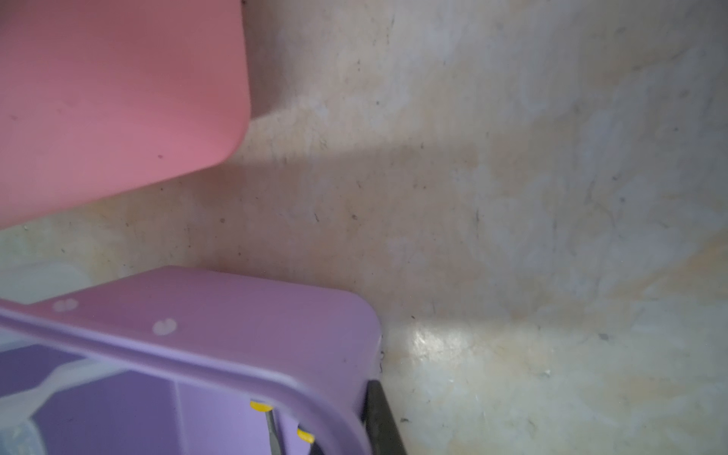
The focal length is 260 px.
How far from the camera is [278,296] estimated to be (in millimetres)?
117

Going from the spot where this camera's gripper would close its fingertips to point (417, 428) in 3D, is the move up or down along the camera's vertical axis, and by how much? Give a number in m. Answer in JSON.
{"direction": "down", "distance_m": 0.045}

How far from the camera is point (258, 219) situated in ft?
0.463

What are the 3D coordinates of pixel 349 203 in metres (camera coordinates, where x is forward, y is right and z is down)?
(0.124, -0.005, -0.014)

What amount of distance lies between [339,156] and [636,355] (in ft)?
0.473

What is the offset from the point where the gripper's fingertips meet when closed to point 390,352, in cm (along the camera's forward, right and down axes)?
(3.6, 1.5, 0.6)

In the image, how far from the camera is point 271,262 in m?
0.144

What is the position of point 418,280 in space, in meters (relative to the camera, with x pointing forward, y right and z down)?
(0.120, 0.028, 0.020)

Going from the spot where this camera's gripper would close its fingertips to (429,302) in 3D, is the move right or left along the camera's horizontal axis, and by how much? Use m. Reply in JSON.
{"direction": "right", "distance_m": 0.033}

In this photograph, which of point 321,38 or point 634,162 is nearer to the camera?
point 634,162

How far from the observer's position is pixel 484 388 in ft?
0.395

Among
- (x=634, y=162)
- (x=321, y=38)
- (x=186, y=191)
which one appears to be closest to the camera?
(x=634, y=162)

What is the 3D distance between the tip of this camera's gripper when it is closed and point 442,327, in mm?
48

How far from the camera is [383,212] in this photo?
120 millimetres

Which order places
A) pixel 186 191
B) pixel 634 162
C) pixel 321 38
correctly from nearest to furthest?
1. pixel 634 162
2. pixel 321 38
3. pixel 186 191

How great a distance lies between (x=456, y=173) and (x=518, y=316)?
0.063 metres

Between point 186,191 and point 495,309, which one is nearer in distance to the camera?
point 495,309

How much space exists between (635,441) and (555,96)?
13.6 cm

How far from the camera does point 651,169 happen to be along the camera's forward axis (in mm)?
89

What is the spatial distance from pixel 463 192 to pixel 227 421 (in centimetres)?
19.3

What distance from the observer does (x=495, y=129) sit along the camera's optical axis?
0.329 feet

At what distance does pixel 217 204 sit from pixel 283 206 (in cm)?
4.4

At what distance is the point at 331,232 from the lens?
0.129m

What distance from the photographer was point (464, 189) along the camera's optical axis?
10.8 cm

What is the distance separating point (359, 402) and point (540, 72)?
0.406 feet

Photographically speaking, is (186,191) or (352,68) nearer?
(352,68)

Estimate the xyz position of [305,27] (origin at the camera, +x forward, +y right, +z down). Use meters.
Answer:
(0.114, -0.024, -0.086)
